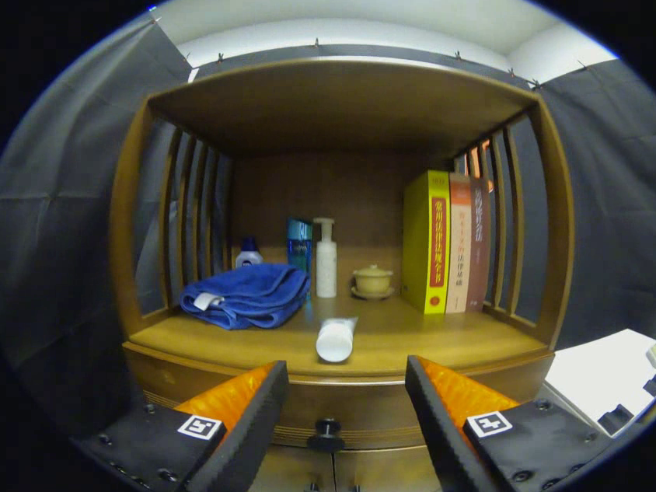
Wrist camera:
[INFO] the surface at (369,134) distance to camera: 425mm.
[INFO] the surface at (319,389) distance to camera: 189mm.
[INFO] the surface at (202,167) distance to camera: 450mm.
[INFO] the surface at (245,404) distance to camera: 88mm.
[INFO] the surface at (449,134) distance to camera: 374mm.
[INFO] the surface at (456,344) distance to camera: 241mm.
